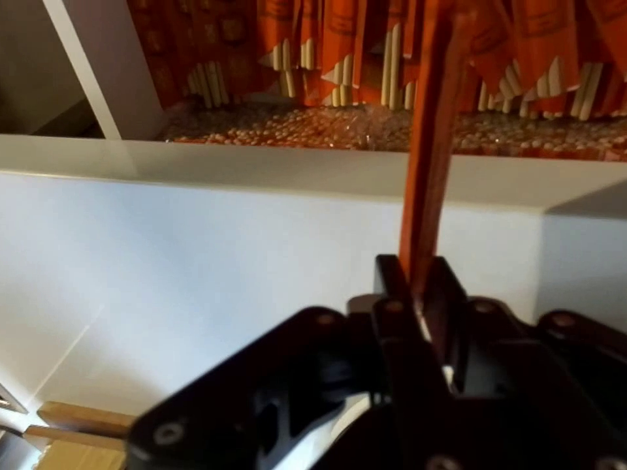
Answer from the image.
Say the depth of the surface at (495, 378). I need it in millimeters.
101 mm

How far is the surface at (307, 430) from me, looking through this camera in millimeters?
115 mm

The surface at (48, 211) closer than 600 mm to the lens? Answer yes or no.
Yes

